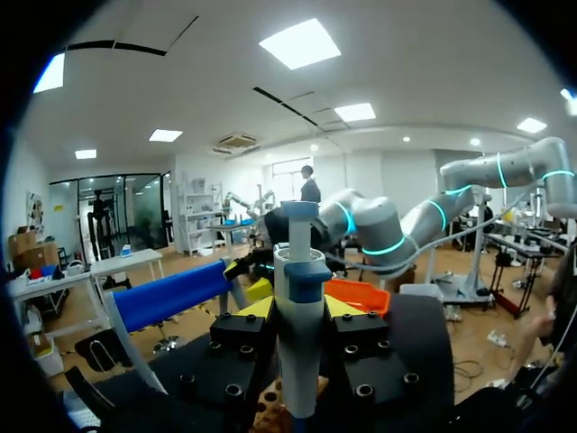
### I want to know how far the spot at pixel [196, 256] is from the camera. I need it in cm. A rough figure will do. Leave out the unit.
393

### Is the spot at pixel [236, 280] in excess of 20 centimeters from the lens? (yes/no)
yes

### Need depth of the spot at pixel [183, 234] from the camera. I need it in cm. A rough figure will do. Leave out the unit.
413

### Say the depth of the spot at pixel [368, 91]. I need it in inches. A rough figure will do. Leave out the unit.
81

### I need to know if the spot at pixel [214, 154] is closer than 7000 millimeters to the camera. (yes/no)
yes

